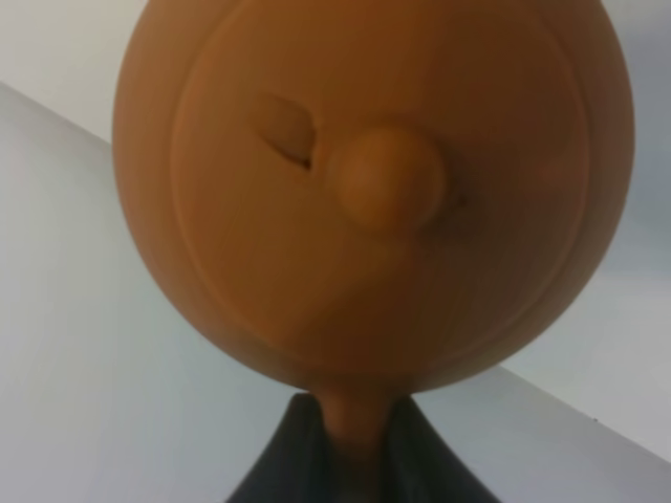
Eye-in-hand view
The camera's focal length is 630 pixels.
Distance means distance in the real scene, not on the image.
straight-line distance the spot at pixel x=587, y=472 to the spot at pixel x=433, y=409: 8.3 centimeters
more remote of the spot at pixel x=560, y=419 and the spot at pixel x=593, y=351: the spot at pixel x=560, y=419
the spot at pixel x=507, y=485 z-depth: 33.4 centimeters
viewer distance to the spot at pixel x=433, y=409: 34.7 centimeters
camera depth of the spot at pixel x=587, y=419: 33.0 centimeters
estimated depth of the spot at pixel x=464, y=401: 34.5 centimeters
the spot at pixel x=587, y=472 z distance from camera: 32.9 centimeters
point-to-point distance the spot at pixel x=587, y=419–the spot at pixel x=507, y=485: 5.4 centimeters
